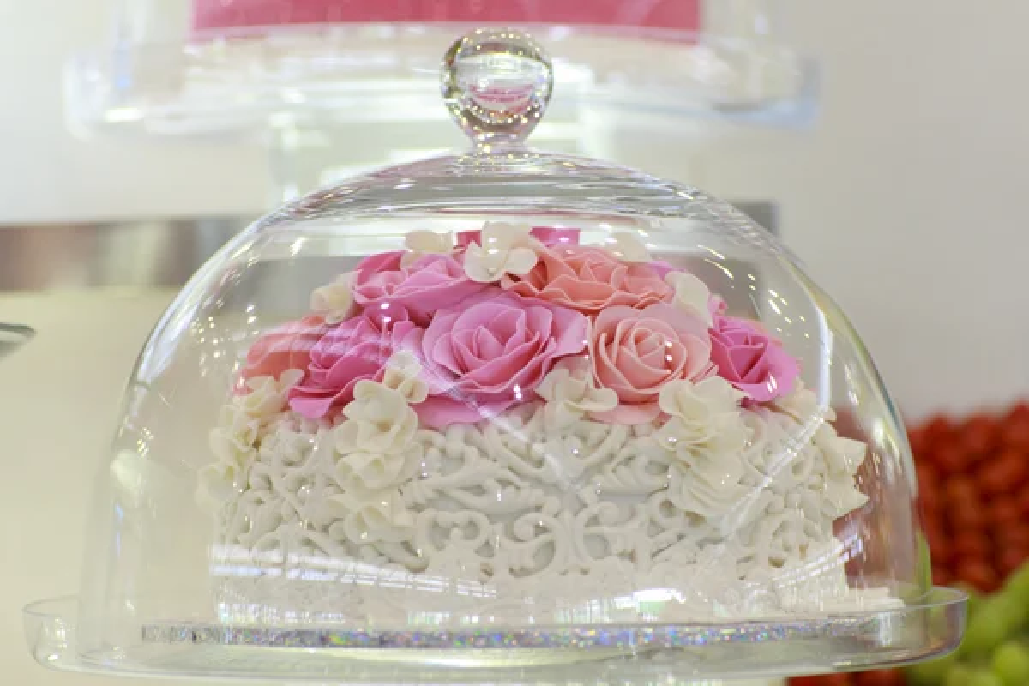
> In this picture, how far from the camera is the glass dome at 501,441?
66.5 cm
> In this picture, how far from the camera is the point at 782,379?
71.1 cm
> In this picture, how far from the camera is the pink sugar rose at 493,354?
67.3 cm
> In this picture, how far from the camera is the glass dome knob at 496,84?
75.3 cm
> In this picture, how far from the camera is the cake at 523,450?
66.5 cm
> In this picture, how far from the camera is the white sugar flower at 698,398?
68.0 cm
